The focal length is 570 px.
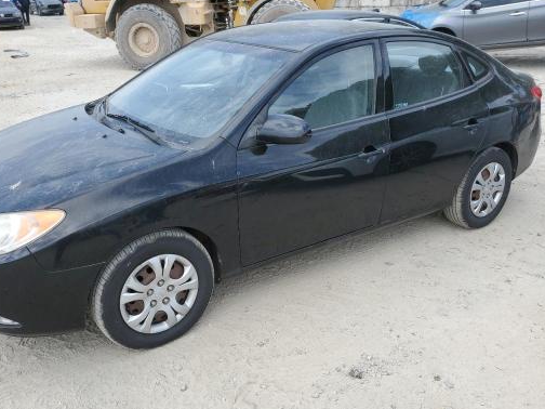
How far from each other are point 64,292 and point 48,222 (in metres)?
0.35

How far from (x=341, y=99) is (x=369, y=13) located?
1851mm

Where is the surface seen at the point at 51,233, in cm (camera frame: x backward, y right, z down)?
(-262, -103, 13)

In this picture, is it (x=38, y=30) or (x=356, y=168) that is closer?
(x=356, y=168)

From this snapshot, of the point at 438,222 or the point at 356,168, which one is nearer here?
the point at 356,168

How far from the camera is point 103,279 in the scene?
110 inches

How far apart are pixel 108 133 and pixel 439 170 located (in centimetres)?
224

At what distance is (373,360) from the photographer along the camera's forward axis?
3.04 meters

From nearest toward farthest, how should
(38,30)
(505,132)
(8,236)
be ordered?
1. (8,236)
2. (505,132)
3. (38,30)

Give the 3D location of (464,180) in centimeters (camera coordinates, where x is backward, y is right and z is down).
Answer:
(-427, 140, -18)

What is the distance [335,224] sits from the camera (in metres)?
3.64

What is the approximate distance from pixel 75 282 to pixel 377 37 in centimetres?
242

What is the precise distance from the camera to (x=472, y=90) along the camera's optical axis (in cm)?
419

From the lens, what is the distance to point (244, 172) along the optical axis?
3.12 metres

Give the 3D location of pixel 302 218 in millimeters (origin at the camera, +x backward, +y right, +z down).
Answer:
(-3444, 177, 81)

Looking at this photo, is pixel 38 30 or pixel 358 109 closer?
pixel 358 109

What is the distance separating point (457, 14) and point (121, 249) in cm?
1007

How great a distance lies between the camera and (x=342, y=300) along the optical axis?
357 cm

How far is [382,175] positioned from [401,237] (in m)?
0.86

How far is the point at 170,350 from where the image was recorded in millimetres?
3081

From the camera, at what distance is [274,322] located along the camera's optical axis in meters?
3.34

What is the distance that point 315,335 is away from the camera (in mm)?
3233

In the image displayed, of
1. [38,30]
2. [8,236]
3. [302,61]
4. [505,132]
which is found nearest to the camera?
[8,236]
